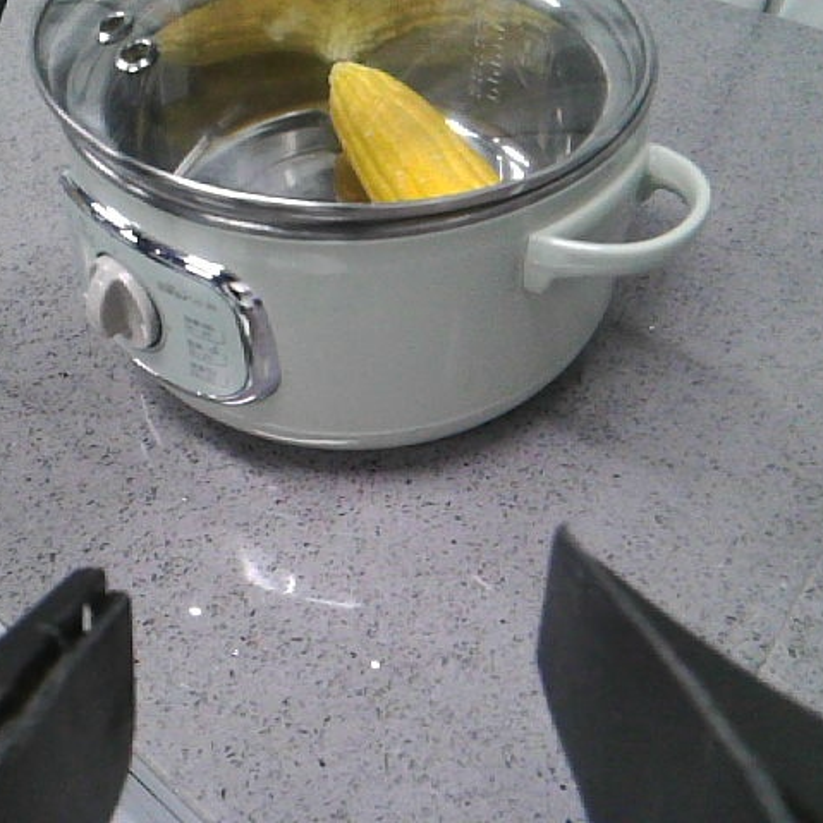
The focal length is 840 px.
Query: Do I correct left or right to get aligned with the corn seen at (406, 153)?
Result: right
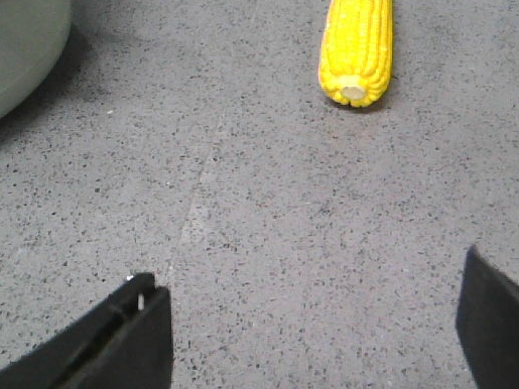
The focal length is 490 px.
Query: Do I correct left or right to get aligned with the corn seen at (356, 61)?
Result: right
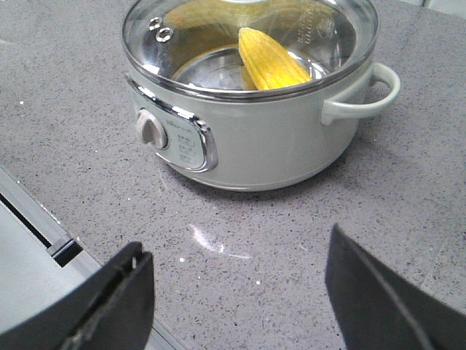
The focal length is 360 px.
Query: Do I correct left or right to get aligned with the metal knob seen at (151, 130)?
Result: left
